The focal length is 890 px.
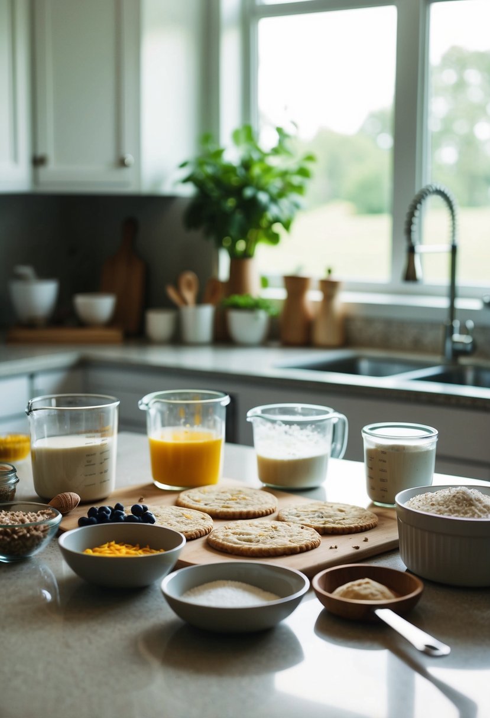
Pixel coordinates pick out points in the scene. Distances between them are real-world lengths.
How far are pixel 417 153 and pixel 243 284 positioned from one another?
83cm

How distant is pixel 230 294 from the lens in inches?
140

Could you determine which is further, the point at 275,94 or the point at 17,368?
the point at 275,94

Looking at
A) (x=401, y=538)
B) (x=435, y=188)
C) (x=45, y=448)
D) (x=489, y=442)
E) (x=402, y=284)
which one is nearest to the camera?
(x=401, y=538)

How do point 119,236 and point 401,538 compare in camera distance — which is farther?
point 119,236

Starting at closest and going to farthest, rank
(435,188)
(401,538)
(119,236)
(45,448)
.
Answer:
(401,538) < (45,448) < (435,188) < (119,236)

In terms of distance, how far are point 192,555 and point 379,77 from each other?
2624 millimetres

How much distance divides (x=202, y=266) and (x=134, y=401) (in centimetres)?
91

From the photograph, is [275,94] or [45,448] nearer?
[45,448]

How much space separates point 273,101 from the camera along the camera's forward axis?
147 inches

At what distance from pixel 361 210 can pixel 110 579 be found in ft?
8.57

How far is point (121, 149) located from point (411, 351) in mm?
1333

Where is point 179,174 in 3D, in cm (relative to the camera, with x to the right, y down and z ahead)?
(-26, -74, 358)

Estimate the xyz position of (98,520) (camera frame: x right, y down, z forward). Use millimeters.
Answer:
(-209, 230, 1269)

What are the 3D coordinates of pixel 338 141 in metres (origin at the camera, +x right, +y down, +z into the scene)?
(0.37, -0.86, 3.53)

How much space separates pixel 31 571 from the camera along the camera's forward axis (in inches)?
47.3

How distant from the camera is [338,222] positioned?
356 centimetres

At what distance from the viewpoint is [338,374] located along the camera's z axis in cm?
295

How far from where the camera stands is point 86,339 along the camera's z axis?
3516 mm

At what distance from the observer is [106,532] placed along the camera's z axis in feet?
3.91

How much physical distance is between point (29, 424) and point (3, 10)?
234 cm

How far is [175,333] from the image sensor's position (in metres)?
3.72

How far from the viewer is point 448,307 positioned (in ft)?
10.1
